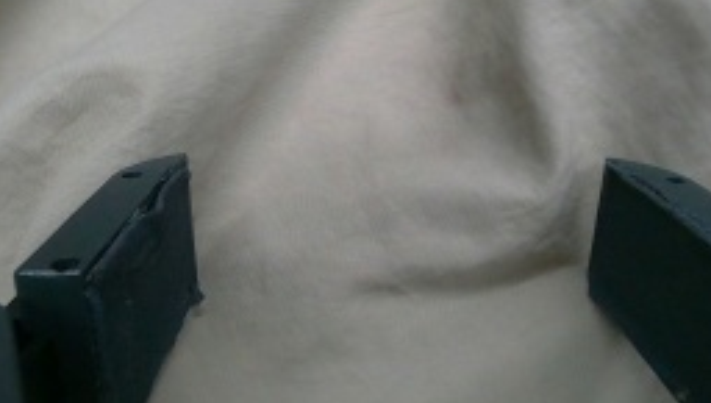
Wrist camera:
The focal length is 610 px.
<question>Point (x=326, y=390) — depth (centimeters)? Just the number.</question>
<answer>9.5</answer>
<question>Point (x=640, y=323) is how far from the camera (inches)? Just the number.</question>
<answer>3.5</answer>
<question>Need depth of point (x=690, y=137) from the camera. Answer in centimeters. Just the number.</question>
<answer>11.3</answer>
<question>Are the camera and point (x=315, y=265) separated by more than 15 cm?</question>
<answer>No</answer>
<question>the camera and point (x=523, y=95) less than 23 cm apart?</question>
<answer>Yes</answer>
